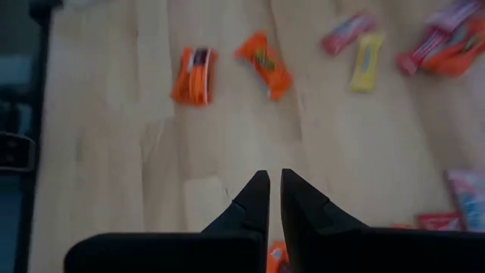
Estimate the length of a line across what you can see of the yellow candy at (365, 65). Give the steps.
Actual size: about 6.4 cm
Endpoints: (361, 92), (372, 33)
Apparent size = sqrt((372 - 361)^2 + (92 - 33)^2) = 60 px
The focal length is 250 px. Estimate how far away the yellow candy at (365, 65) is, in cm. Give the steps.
Depth = focal length * actual size / apparent size = 250 * 6.4 / 60 = 26.7 cm
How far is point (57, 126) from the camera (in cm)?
32.8
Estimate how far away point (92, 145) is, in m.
0.308
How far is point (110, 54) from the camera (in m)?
0.341
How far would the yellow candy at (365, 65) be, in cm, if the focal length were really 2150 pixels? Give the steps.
Depth = focal length * actual size / apparent size = 2150 * 6.4 / 60 = 229.3 cm
